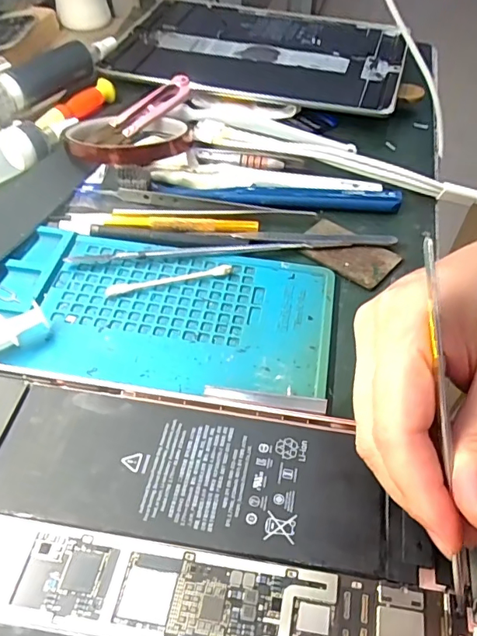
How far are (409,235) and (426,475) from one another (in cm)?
20.1

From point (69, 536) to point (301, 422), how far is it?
0.359 feet

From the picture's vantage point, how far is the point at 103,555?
0.578ft

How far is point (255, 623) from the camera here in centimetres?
15.9

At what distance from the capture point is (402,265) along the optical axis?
299 mm

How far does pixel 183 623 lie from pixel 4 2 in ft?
1.802

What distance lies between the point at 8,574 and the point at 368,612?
13.7 cm

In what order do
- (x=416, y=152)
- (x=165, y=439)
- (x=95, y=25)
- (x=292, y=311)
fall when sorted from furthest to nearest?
(x=95, y=25) > (x=416, y=152) > (x=292, y=311) > (x=165, y=439)

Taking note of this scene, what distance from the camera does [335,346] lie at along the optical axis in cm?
25.8

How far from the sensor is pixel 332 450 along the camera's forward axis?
207mm

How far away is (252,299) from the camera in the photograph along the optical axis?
0.278 meters

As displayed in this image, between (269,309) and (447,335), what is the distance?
126 mm

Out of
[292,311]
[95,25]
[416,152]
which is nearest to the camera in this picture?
[292,311]

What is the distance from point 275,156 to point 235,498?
26.0 centimetres

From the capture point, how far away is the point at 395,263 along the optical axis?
29.7 cm

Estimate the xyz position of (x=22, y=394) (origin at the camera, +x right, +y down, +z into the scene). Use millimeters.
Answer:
(-101, 37, 228)

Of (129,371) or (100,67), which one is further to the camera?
(100,67)

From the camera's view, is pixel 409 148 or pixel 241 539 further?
pixel 409 148

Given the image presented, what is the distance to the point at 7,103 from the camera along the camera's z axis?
0.374 m

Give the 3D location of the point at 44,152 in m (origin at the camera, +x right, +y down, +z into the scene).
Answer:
(-0.130, -0.108, 0.358)

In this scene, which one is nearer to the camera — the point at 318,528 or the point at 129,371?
the point at 318,528

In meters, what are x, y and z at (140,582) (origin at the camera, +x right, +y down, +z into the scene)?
(-0.037, 0.100, 0.169)

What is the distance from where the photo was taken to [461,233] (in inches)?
14.48
